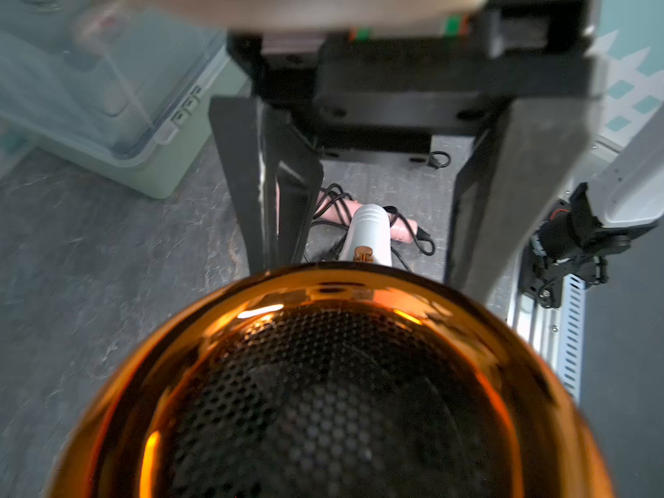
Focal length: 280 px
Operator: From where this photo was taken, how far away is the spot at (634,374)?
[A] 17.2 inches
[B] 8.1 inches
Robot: A
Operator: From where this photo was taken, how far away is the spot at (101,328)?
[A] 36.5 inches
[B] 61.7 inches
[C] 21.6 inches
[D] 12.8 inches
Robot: D
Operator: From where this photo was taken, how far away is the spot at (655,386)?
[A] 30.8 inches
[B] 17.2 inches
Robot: B
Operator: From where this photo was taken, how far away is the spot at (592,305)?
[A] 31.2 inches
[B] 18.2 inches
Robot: B
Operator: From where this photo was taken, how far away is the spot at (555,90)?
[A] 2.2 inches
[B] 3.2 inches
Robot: A
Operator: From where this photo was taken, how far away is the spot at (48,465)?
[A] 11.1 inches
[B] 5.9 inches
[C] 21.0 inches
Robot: A
